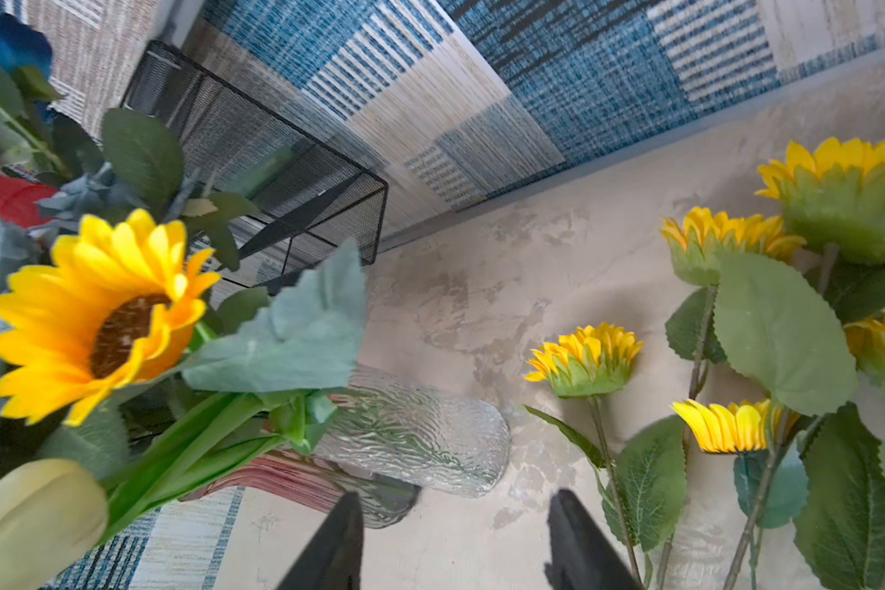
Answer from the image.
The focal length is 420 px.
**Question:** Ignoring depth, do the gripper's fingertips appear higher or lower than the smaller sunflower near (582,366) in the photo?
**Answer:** Lower

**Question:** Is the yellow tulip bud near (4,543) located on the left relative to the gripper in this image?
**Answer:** Yes

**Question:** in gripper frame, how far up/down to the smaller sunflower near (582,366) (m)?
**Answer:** Down: 0.110 metres

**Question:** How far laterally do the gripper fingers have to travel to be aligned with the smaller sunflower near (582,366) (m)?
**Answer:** Right: 0.093 metres

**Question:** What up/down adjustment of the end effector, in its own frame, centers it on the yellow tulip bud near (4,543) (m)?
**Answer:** Down: 0.029 metres

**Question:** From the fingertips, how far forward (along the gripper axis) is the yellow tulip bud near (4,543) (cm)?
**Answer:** Roughly 1.3 centimetres

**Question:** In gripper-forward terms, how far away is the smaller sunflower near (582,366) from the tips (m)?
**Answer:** Roughly 0.199 metres

